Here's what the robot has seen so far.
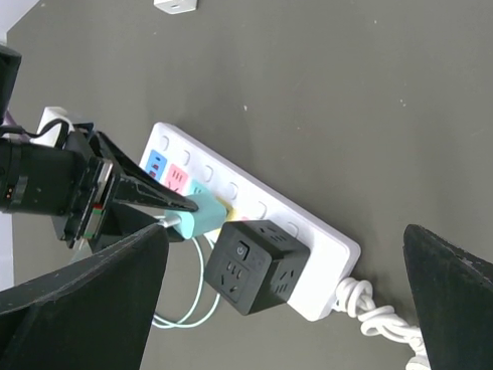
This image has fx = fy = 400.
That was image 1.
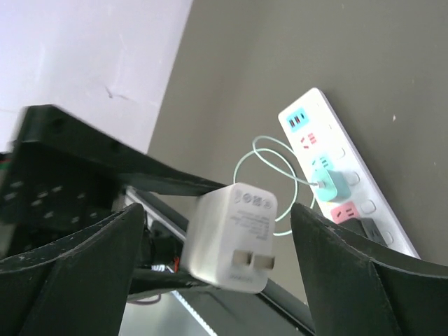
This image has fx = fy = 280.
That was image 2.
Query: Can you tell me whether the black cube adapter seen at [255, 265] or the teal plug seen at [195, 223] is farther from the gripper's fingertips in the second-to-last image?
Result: The teal plug
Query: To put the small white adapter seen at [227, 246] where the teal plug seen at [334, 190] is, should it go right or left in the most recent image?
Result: Right
